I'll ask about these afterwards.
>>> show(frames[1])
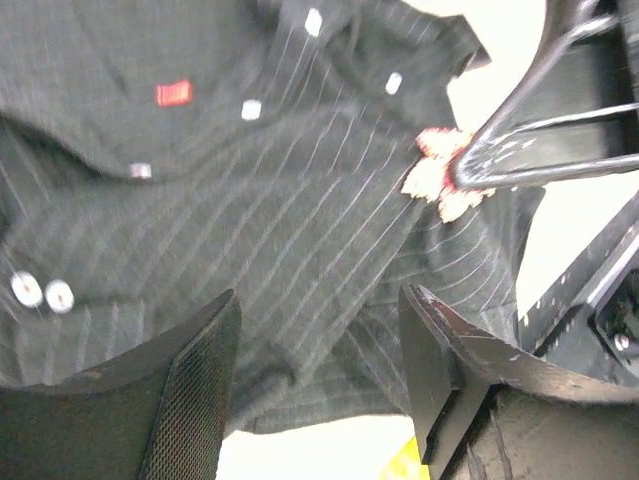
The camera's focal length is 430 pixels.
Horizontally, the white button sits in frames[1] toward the left.
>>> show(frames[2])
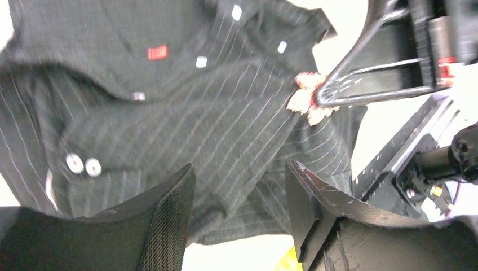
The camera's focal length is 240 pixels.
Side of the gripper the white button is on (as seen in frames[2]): left
